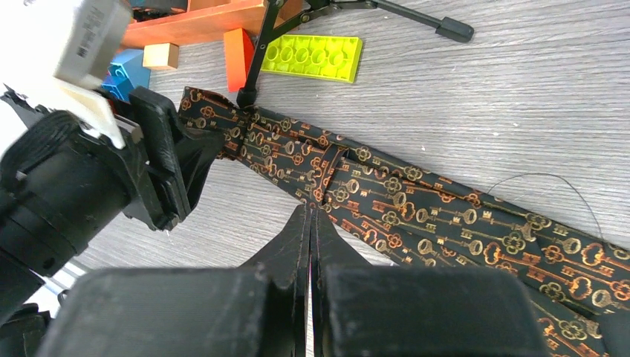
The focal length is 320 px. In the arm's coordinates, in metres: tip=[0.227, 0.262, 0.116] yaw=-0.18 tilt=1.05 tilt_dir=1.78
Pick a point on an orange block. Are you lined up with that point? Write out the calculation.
Orange block: at (237, 42)
Where the gripper would land if lowered vertically: (385, 209)
Error right in the image ≈ -0.134 m
Error up in the image ≈ 0.148 m
Image right, in the arm's axes = (cos(yaw), sin(yaw)) = (cos(-0.18), sin(-0.18)) = (0.984, -0.179)
Image up, in the arm's axes = (-sin(yaw), cos(yaw)) = (0.179, 0.984)
Move = error right × image right + error up × image up = -0.134 × (0.984, -0.179) + 0.148 × (0.179, 0.984) = (-0.105, 0.170) m
Goal = tip + move = (0.227, 0.262) + (-0.105, 0.170) = (0.122, 0.432) m
Distance to move = √((-0.105)² + 0.170²) = 0.200 m
Lined up (within 0.02 m)? 0.200 ≥ 0.02, so no
